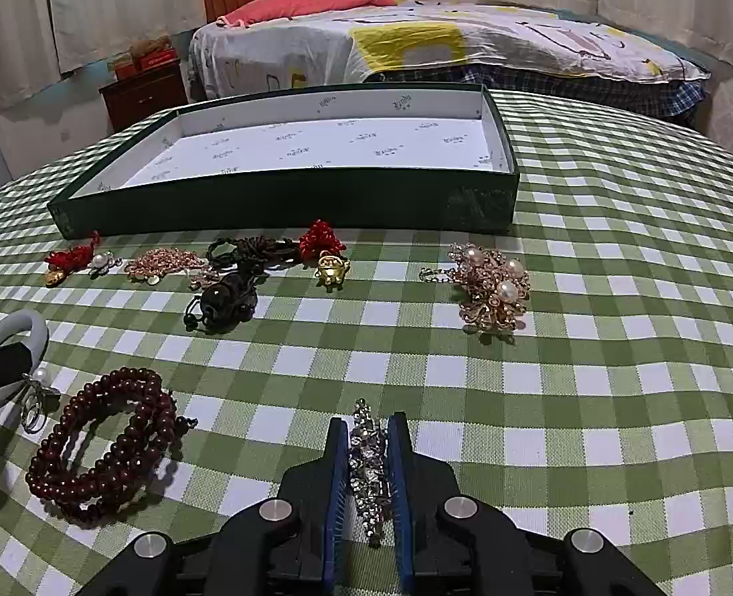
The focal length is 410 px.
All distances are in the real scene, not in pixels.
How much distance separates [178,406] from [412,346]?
9.4cm

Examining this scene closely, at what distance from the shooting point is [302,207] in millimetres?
218

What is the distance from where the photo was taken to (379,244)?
0.210 meters

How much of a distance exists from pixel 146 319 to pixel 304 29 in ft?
2.424

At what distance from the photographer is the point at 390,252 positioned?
0.668 feet

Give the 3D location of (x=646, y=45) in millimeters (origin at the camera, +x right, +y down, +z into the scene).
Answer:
(983, -922, 997)

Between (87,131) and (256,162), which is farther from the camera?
(87,131)

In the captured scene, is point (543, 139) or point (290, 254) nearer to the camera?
point (290, 254)

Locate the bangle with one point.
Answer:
(22, 329)

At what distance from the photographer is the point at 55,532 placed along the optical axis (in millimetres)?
99

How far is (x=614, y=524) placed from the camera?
0.311 feet

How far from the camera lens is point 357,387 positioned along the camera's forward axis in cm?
14.4

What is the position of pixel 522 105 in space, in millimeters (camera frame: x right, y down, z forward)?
(196, -247, 454)

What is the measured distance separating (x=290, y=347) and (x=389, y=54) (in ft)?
1.993

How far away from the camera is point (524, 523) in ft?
0.331

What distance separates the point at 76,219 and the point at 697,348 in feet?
1.272

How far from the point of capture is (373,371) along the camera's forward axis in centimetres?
14.9

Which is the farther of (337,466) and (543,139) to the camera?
(543,139)
